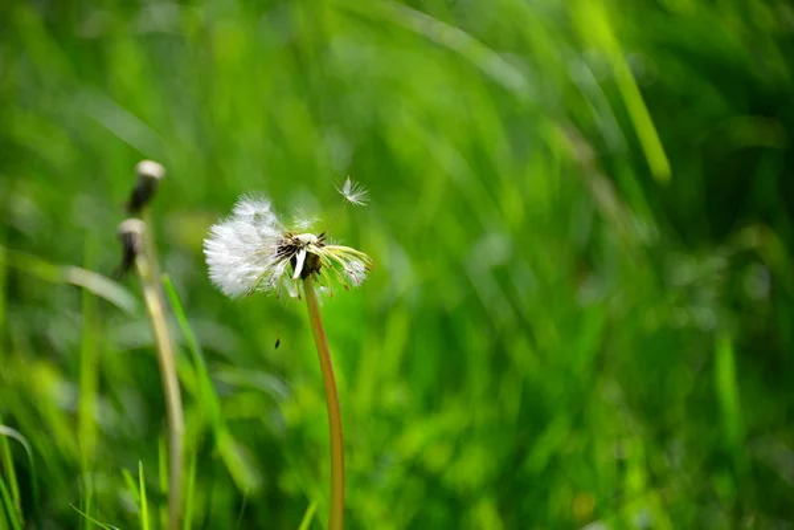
Where along the depth axis is the dried flower bud at column 130, row 244, counting from the camera?
A. 62 cm B. 34 cm C. 203 cm D. 112 cm
B
